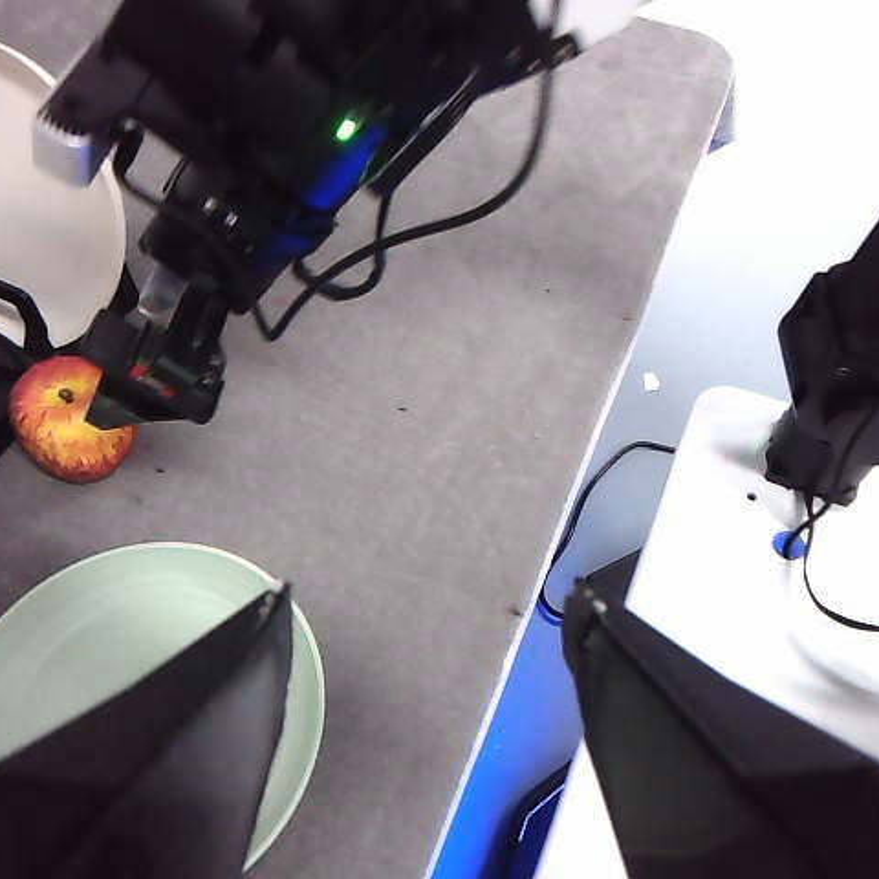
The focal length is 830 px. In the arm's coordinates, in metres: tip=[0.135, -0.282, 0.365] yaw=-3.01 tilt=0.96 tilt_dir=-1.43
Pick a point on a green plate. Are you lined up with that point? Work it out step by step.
Green plate: pixel (118, 612)
Where the gripper would land if it went straight down: below the image
Error right in the image ≈ -0.191 m
Error up in the image ≈ 0.152 m
Image right, in the arm's axes = (cos(yaw), sin(yaw)) = (cos(-3.01), sin(-3.01)) = (-0.991, -0.131)
Image up, in the arm's axes = (-sin(yaw), cos(yaw)) = (0.131, -0.991)
Move = error right * image right + error up * image up = -0.191 * (-0.991, -0.131) + 0.152 * (0.131, -0.991) = (0.209, -0.126) m
New position = tip + move = (0.135, -0.282) + (0.209, -0.126) = (0.344, -0.408) m
Length of the move = sqrt(0.209^2 + (-0.126)^2) = 0.244 m
Lined up (within 0.02 m)? 0.244 >= 0.02, so no
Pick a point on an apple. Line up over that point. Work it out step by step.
Apple: pixel (54, 394)
Where the gripper would land if it went straight down: below the image
Error right in the image ≈ -0.230 m
Error up in the image ≈ 0.264 m
Image right, in the arm's axes = (cos(yaw), sin(yaw)) = (cos(-3.01), sin(-3.01)) = (-0.991, -0.131)
Image up, in the arm's axes = (-sin(yaw), cos(yaw)) = (0.131, -0.991)
Move = error right * image right + error up * image up = -0.230 * (-0.991, -0.131) + 0.264 * (0.131, -0.991) = (0.263, -0.231) m
New position = tip + move = (0.135, -0.282) + (0.263, -0.231) = (0.398, -0.513) m
Length of the move = sqrt(0.263^2 + (-0.231)^2) = 0.350 m
Lined up before the move (within 0.02 m)? 0.350 >= 0.02, so no
